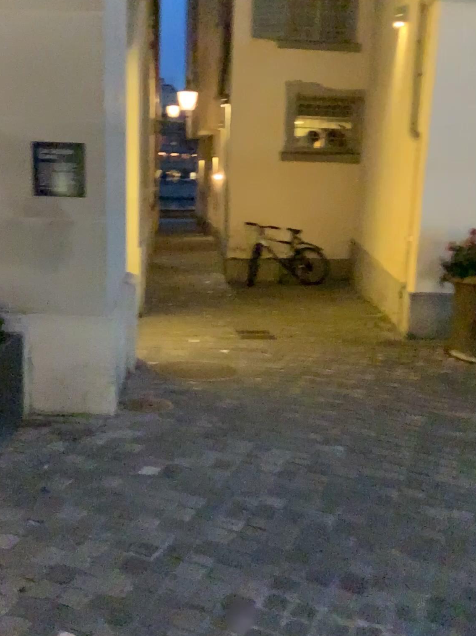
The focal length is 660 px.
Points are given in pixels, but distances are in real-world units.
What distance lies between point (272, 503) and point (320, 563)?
0.48m

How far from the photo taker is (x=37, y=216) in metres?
3.52

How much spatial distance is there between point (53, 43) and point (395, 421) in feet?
9.38

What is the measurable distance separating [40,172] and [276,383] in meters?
2.19

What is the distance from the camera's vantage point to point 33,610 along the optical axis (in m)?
2.03

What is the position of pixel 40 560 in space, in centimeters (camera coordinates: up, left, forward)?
(-83, 68, 229)

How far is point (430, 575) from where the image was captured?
2386 mm

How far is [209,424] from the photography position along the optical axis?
378 cm

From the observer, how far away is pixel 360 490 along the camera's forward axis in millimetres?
3052

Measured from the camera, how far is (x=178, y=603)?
6.95ft

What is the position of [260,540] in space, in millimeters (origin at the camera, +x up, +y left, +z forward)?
(-845, -84, 2551)

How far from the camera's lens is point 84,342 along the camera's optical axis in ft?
12.0

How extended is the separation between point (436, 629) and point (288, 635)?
46 centimetres

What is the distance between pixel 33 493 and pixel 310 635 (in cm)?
133

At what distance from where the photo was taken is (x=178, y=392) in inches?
171

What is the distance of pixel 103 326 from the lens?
12.0ft

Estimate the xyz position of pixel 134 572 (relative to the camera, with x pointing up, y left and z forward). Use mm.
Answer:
(-863, 352, 2270)
